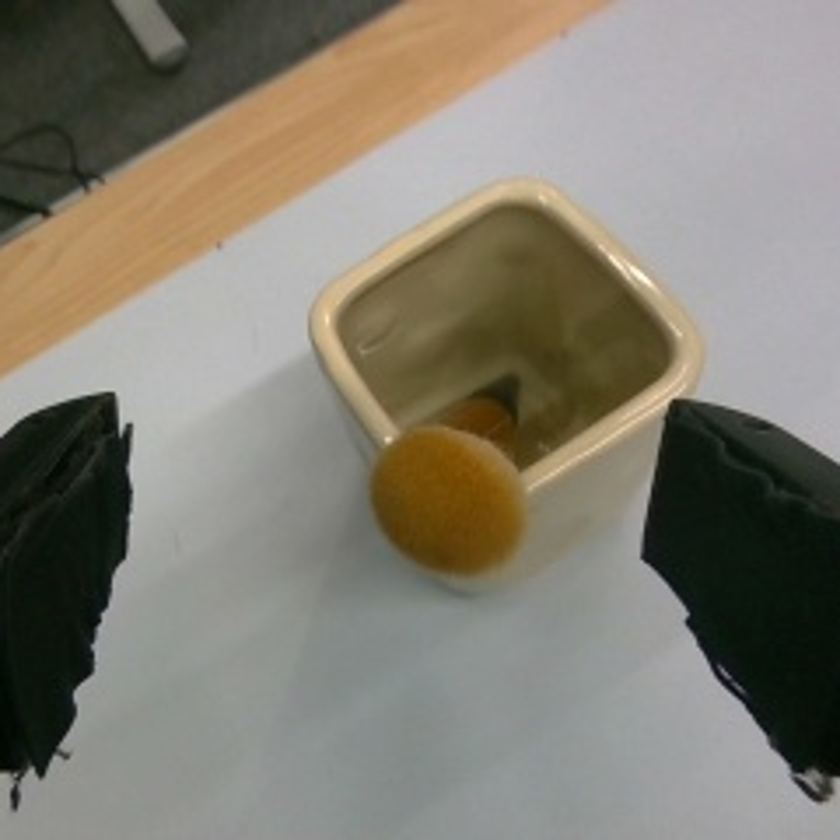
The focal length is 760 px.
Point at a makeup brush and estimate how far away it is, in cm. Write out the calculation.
Position in the image: (449, 505)
Opposite edges: (371, 487), (517, 475)
Size in the image = √((517 - 371)² + (487 - 475)²) = 146 px
Physical size ≈ 2.7 cm
Distance from the camera = focal length × physical size / size in the image = 760 × 2.7 / 146 = 14.1 cm
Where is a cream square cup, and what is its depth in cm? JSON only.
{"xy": [505, 295], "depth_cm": 25.1}
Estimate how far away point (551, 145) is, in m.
0.342
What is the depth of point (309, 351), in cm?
32.7
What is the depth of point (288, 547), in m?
0.295
